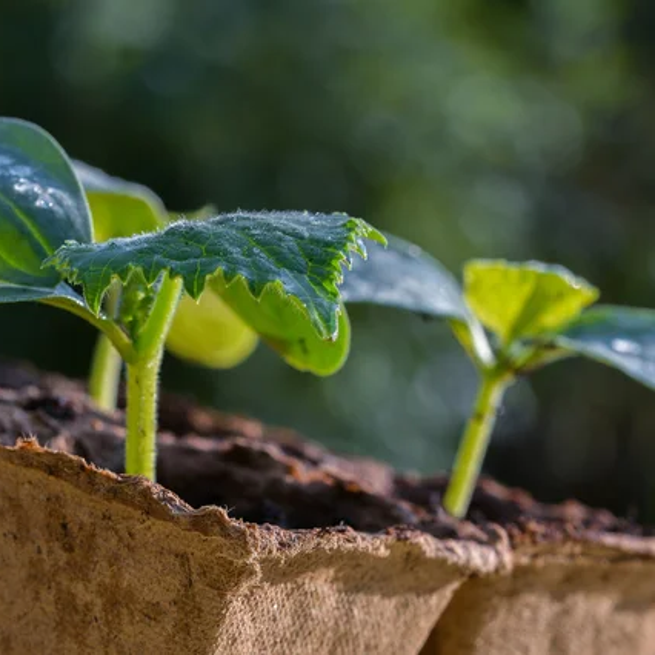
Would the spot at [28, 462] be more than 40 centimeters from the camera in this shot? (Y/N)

N

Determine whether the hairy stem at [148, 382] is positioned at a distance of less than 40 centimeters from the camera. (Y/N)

Y

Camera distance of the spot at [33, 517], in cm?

~20.5 centimeters

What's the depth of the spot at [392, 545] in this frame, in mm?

~210 millimeters

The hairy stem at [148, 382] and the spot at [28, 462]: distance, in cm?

~2.4 centimeters

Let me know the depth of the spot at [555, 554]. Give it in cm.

~23.9 centimeters

